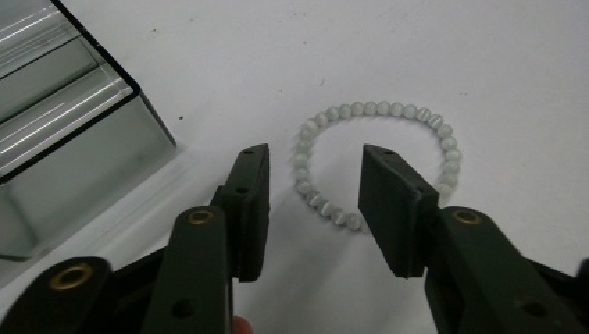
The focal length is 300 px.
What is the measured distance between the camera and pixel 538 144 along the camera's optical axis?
0.128 m

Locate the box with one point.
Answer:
[63,131]

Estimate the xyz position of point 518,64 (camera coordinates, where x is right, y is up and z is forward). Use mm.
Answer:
(109, 50, 146)

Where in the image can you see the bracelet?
[384, 109]

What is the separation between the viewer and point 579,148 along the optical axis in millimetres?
127

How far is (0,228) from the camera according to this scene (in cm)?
8.4

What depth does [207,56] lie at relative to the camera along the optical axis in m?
0.149

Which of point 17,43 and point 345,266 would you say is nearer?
point 345,266

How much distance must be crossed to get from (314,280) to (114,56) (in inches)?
5.59

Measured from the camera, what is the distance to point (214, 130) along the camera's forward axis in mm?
131

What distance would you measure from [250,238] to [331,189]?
0.053 metres

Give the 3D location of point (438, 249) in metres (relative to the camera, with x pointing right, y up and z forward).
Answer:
(0.032, -0.018, 0.067)

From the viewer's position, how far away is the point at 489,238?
62 mm

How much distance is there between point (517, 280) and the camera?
5.2 cm

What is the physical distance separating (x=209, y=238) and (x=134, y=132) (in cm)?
5.5

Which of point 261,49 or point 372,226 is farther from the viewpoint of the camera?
point 261,49

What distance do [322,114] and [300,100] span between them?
14 mm

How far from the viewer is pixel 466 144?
128 millimetres

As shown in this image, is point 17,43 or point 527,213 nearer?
point 527,213
